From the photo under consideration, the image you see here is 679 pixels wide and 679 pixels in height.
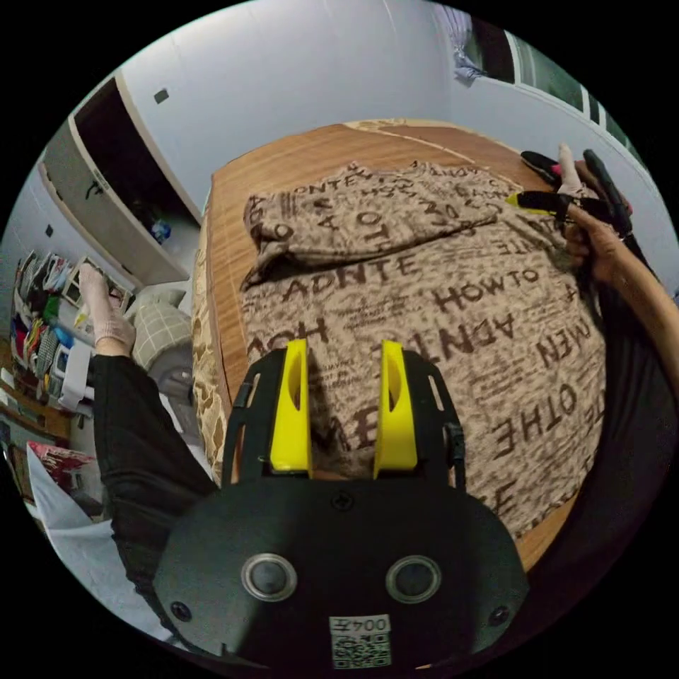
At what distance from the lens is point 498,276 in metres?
0.24

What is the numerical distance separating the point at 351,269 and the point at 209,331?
0.25 metres

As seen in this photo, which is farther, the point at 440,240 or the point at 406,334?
the point at 440,240

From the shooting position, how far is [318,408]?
208mm

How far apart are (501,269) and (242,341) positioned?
0.41m

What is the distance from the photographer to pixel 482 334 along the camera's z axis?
21.6cm

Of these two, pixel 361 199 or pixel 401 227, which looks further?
pixel 361 199

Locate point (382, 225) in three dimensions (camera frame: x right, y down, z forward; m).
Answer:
(0.069, -0.207, 0.307)

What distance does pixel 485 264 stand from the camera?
0.26 m

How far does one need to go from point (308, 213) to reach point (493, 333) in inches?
14.24

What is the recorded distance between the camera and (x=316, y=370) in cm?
22.6

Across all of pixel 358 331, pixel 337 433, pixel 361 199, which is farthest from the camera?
pixel 361 199

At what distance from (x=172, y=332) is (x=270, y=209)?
1.284 feet

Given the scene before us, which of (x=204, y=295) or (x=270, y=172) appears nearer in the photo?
(x=204, y=295)

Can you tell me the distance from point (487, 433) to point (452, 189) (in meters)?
0.52

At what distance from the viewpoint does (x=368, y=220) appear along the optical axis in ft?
1.04

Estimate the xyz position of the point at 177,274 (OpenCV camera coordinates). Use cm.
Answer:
(-148.8, -62.6, 135.3)

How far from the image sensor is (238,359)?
9.81 inches

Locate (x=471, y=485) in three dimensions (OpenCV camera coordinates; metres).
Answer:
(0.134, 0.147, 0.151)

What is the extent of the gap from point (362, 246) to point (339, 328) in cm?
14.9

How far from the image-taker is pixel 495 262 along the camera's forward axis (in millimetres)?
256

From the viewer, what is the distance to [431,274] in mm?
262

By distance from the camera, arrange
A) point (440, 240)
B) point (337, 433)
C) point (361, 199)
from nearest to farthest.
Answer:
point (337, 433), point (440, 240), point (361, 199)
